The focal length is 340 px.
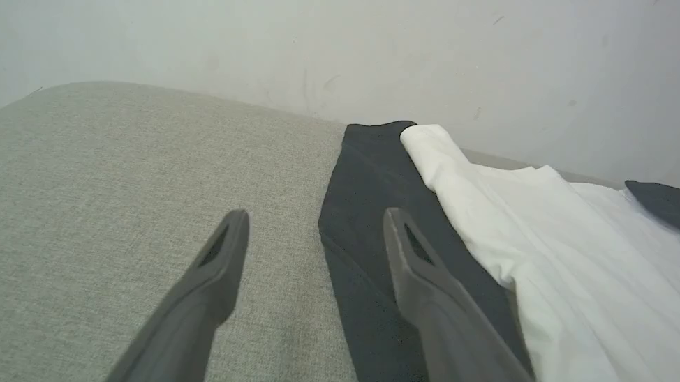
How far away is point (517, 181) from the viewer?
0.34 meters

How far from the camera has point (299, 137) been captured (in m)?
0.33

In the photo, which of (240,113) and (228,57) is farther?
(228,57)

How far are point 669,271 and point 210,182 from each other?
1.162 feet

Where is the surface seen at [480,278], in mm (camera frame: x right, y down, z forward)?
(81, 51, 206)

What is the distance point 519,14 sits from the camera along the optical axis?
0.42 meters

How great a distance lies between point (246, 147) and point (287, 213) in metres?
0.09

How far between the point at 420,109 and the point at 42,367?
1.607 ft

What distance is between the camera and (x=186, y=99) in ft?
1.19

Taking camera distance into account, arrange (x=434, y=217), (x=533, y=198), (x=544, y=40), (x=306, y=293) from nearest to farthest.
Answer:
(x=306, y=293)
(x=434, y=217)
(x=533, y=198)
(x=544, y=40)

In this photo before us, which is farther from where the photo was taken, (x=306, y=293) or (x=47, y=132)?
(x=47, y=132)

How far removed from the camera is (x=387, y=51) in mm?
464

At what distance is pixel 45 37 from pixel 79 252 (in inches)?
20.21

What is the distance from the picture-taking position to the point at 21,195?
21.3 centimetres

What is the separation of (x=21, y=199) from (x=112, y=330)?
12.5 cm

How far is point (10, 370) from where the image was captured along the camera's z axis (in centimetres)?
14.2

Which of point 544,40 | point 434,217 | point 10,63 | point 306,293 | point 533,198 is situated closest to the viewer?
point 306,293

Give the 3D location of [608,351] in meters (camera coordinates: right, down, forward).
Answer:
(0.146, 0.088, 0.192)

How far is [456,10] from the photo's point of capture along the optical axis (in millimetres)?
423

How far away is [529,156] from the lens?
55.3 centimetres

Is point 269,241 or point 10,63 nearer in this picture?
point 269,241

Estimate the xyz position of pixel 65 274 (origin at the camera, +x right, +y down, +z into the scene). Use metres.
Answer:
(-0.146, 0.045, 0.178)

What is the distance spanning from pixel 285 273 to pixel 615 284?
218mm
